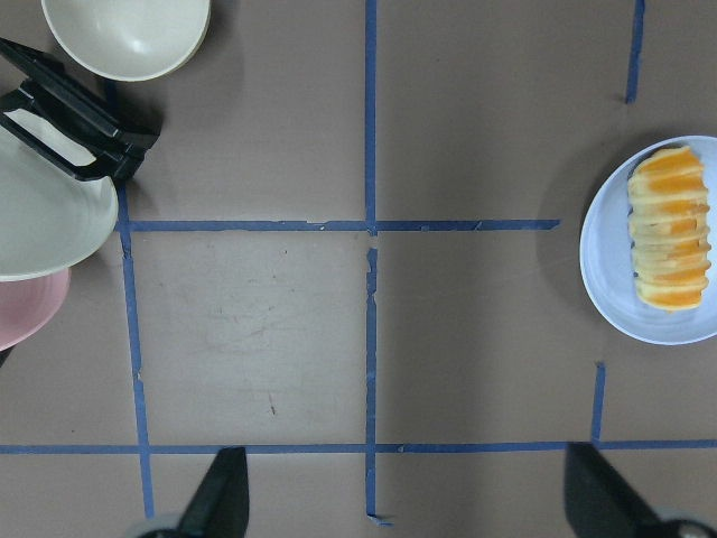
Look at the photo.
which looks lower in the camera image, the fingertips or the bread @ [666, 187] the fingertips
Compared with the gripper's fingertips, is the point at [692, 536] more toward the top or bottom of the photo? bottom
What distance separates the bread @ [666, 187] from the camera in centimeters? 46.2 cm
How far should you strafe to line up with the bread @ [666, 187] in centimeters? 25.6 cm to the right
